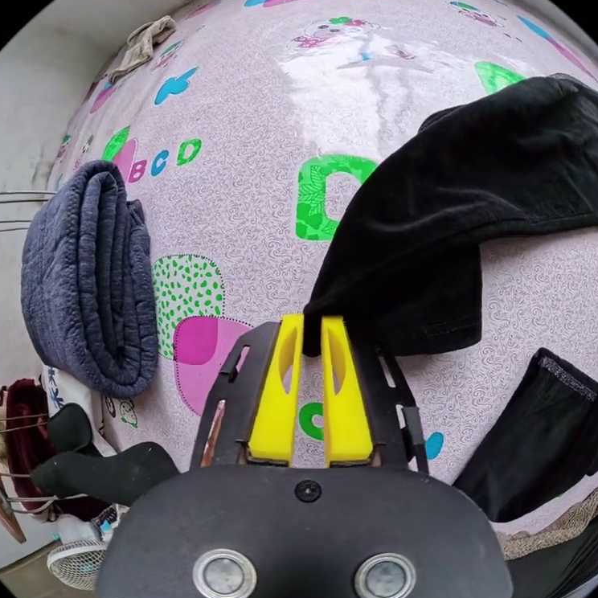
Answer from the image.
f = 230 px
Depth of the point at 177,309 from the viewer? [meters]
Approx. 0.228 m
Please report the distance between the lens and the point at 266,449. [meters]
Approx. 0.059 m
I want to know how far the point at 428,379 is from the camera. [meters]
Approx. 0.152 m
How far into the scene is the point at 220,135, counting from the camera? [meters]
Approx. 0.214 m
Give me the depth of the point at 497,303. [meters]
Approx. 0.136 m
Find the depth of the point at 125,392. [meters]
Approx. 0.184 m
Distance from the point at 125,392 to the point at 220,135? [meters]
Approx. 0.303 m
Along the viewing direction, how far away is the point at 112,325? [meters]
Approx. 0.191 m
